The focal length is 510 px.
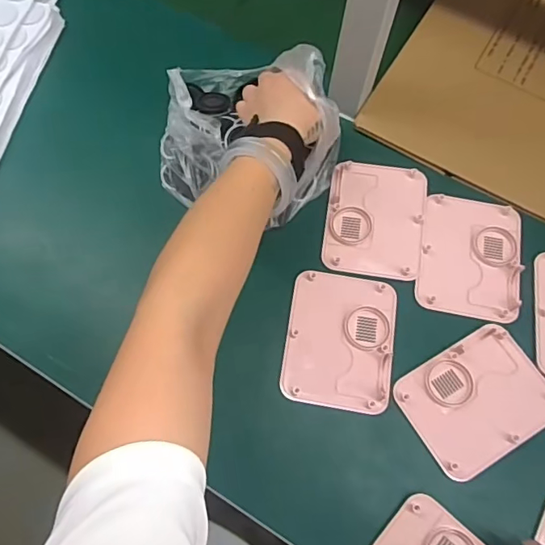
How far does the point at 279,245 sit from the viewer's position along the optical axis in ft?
1.68

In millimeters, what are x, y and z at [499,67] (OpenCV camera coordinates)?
(259, -234, 604)

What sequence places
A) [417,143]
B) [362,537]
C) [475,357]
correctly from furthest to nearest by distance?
[417,143] > [475,357] > [362,537]

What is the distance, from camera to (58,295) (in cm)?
49.1

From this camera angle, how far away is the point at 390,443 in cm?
44.6

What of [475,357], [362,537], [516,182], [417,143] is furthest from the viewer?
[417,143]

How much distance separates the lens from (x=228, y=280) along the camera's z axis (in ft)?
1.13

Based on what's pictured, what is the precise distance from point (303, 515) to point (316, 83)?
0.38m

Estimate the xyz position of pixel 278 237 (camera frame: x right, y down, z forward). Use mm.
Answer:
(6, -35, 517)

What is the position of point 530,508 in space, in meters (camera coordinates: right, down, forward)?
(0.214, 0.197, 0.432)

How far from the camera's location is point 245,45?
2.018 ft

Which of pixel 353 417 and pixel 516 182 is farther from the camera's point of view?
pixel 516 182

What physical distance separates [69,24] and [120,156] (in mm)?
207

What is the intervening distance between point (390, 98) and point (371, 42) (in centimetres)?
18.0

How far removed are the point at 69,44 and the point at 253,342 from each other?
425 mm

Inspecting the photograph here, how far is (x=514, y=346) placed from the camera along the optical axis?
481 mm

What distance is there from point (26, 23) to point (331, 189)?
413mm

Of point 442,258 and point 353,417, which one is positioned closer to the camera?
point 353,417

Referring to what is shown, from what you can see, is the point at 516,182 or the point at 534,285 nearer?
the point at 534,285

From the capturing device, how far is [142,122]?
56.0 cm

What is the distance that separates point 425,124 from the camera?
0.63 m

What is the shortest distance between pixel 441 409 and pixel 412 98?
38.2 cm

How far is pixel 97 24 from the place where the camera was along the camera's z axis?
0.62 meters
